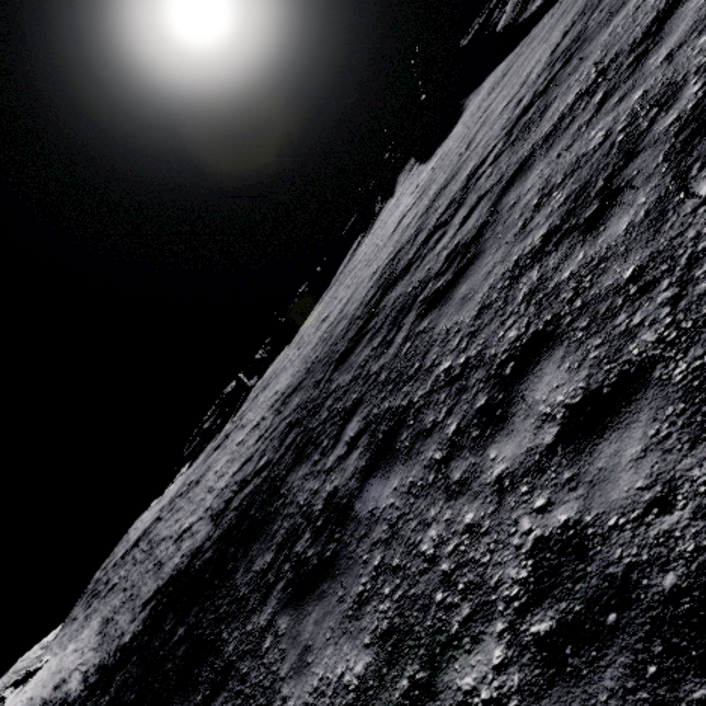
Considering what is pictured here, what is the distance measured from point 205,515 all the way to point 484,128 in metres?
13.6

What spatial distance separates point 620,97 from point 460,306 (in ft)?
8.17

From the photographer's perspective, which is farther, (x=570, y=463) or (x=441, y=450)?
(x=441, y=450)

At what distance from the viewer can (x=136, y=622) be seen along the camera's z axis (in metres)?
14.2

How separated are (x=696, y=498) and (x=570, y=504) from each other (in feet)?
2.12

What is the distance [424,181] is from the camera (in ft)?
56.0

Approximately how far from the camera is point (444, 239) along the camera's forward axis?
339 inches

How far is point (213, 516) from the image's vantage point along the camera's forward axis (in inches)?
552

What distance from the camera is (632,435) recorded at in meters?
2.43

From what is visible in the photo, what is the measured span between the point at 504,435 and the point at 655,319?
1.18 metres

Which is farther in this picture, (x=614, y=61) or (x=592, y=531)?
(x=614, y=61)

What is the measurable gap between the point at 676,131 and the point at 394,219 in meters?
15.4

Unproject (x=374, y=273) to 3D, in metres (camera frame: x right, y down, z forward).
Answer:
(0.60, -2.19, 13.89)

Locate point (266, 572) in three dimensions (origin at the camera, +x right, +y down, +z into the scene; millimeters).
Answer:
(-1310, 3315, 6976)

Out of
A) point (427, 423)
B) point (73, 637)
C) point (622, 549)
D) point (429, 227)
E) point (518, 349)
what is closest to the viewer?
point (622, 549)

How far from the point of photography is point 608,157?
4.50 meters

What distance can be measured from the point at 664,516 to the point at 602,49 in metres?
6.72

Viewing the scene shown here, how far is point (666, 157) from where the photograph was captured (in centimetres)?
363

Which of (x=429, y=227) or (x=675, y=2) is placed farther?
(x=429, y=227)

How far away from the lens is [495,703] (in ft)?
7.27

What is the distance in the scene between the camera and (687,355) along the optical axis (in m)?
2.42

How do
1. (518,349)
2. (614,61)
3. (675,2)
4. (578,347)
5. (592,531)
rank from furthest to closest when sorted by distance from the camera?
(614,61)
(675,2)
(518,349)
(578,347)
(592,531)

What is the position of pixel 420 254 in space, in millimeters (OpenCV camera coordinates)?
(1308, -1913, 9781)
